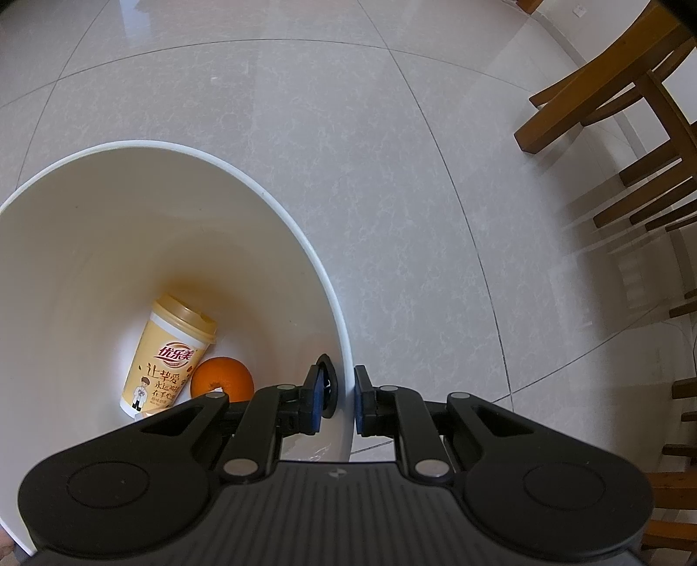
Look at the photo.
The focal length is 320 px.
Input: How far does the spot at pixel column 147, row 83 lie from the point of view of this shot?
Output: Around 366 mm.
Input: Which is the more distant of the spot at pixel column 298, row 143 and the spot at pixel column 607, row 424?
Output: The spot at pixel column 607, row 424.
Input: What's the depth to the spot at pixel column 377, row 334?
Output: Around 395 mm.
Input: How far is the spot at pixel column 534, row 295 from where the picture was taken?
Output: Around 483 mm.
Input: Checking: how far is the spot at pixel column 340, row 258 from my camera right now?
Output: Around 401 mm.
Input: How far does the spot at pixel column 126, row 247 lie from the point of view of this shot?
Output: Around 160 mm.
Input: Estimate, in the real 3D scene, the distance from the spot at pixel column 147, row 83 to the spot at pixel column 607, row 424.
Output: Around 1083 mm.
